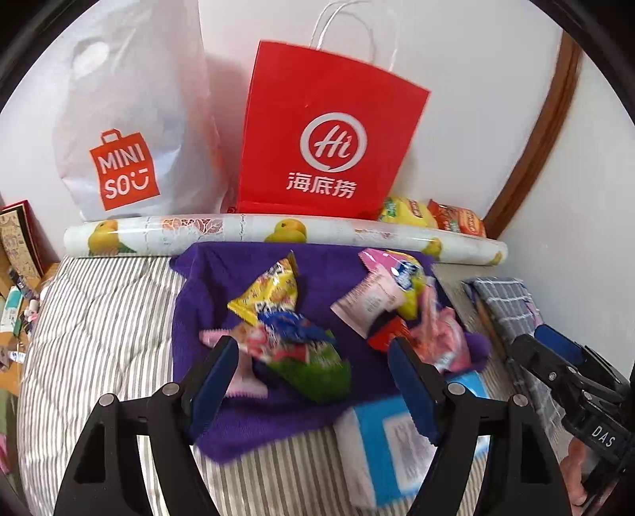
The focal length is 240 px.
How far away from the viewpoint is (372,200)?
1.167ft

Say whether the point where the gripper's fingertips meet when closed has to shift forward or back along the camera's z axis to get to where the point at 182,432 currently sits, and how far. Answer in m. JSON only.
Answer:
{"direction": "back", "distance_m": 0.077}

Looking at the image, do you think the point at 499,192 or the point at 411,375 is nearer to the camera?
the point at 411,375

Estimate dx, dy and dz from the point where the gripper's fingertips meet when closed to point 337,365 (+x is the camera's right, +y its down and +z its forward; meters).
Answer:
(0.019, 0.037, 0.054)

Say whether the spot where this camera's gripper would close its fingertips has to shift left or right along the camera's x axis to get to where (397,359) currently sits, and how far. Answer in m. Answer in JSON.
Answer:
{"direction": "right", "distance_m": 0.038}

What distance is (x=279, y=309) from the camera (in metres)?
0.243

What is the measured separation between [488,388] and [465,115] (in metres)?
0.518

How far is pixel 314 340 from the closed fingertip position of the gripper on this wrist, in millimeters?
71

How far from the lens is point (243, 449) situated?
161mm

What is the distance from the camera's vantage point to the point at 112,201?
0.222 meters

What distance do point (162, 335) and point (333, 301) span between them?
204 mm

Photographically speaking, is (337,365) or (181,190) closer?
(337,365)

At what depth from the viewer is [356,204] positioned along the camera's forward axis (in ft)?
1.164

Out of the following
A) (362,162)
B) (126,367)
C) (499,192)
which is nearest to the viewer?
(126,367)

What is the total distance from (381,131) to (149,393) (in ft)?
1.311

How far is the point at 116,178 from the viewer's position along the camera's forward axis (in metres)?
0.209

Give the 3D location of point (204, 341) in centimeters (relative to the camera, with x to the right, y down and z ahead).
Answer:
(-9.8, 5.9, 20.0)

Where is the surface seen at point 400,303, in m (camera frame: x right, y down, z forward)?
(0.100, 0.032, 0.269)

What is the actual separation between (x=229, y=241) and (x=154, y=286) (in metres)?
0.112

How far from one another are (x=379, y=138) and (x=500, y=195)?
533 mm

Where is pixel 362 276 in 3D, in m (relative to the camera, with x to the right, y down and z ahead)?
(0.069, 0.001, 0.339)

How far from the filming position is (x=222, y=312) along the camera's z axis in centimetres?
24.2

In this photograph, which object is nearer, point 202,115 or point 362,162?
point 202,115

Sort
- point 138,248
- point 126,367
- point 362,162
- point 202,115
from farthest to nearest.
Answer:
point 362,162
point 138,248
point 202,115
point 126,367

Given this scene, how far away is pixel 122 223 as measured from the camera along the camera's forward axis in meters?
0.233

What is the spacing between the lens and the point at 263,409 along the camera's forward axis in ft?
0.573

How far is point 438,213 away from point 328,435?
50.2 centimetres
